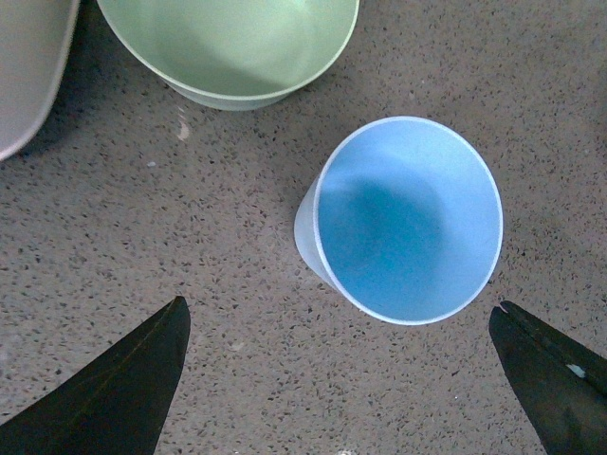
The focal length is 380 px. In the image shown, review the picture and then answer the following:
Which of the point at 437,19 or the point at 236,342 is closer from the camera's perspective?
the point at 236,342

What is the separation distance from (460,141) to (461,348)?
142 millimetres

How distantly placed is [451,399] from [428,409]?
0.02 m

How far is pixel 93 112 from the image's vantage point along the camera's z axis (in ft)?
0.63

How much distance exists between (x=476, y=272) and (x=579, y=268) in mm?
167

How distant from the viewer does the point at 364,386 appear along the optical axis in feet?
0.71

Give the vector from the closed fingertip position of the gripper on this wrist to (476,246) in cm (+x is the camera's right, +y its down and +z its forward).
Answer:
(6.1, -1.6, 5.0)

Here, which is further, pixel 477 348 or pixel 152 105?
pixel 477 348

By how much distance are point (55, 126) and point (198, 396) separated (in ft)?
0.51

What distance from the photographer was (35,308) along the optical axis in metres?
0.18

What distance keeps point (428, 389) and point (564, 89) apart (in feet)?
0.77

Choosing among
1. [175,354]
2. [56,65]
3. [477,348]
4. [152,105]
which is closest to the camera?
[175,354]

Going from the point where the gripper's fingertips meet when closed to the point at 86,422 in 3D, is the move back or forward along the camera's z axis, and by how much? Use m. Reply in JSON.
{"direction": "back", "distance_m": 0.041}

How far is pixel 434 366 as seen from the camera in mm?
227

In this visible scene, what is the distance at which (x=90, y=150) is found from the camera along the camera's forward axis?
0.623ft

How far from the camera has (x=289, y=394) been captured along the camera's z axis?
0.20m

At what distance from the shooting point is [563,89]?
27.2 centimetres

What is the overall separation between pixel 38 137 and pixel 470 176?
0.664 feet

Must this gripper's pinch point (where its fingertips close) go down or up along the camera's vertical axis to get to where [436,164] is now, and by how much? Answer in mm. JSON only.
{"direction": "up", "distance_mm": 50}

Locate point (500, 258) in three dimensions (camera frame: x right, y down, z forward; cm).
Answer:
(12.8, 1.7, 24.5)

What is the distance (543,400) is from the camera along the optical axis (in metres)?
0.08

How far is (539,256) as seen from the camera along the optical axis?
0.829 ft

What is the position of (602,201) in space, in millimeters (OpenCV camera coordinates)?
(216, -23, 270)

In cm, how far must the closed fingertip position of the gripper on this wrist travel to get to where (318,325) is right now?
11.4

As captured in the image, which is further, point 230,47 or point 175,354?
point 230,47

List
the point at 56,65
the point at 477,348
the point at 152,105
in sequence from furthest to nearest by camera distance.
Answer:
the point at 477,348
the point at 152,105
the point at 56,65

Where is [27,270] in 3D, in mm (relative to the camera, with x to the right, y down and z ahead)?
(-131, 18, 179)
